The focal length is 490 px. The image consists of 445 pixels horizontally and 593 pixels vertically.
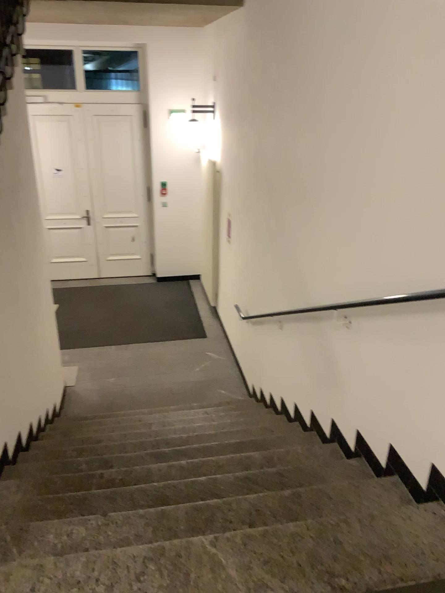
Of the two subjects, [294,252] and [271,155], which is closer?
[294,252]

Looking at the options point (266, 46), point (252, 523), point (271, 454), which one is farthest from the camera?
point (266, 46)

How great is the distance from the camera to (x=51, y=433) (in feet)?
12.2

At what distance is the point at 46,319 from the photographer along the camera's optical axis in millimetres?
3596

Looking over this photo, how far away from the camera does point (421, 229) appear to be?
6.37 ft

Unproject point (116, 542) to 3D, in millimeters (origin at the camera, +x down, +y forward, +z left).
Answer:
(918, 1794, 385)

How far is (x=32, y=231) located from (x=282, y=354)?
6.93 ft

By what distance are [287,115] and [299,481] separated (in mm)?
2310

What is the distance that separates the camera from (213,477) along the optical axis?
2.42m

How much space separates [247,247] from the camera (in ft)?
13.9

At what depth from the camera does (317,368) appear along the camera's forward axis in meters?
3.14

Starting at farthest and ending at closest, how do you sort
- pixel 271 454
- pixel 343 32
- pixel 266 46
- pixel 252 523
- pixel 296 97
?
pixel 266 46 > pixel 296 97 > pixel 271 454 > pixel 343 32 > pixel 252 523

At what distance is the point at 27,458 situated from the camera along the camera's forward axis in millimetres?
2996

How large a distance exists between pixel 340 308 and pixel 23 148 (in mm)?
2567

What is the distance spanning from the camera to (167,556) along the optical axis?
1.66m

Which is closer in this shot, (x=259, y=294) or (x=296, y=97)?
(x=296, y=97)

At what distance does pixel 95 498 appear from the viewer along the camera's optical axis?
85.8 inches

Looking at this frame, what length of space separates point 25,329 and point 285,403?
1.99 m

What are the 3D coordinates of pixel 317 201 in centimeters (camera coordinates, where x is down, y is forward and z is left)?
(-54, 298, -58)

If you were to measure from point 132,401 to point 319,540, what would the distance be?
3.21m

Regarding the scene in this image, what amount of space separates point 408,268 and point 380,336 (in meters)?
0.41

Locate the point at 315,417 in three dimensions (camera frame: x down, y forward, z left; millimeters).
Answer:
(826, 3207, -609)
